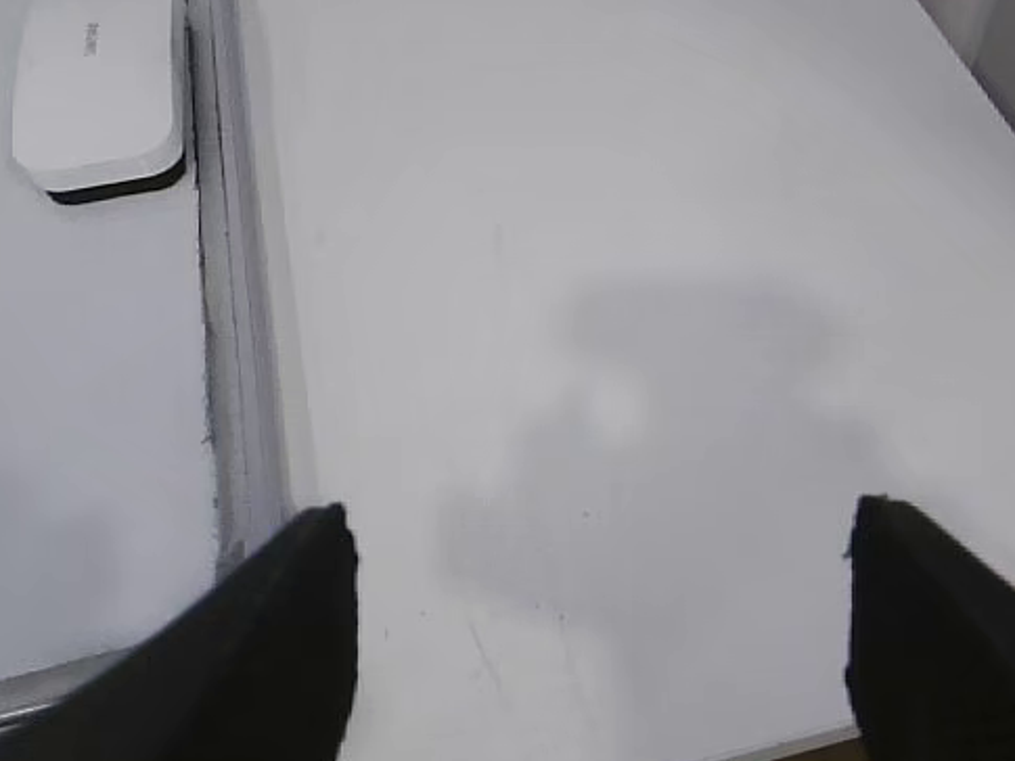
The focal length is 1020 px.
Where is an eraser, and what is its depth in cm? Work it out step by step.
Position in the image: (95, 76)
Edges: (15, 77), (185, 77)
Size in pixels = 185 - 15 = 170 px
Real size ≈ 6.6 cm
Distance from the camera = focal length · real size / size in pixels = 1020 · 6.6 / 170 = 39.6 cm
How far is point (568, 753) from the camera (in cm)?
29.4
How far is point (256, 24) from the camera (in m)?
0.49
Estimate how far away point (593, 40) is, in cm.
48.4
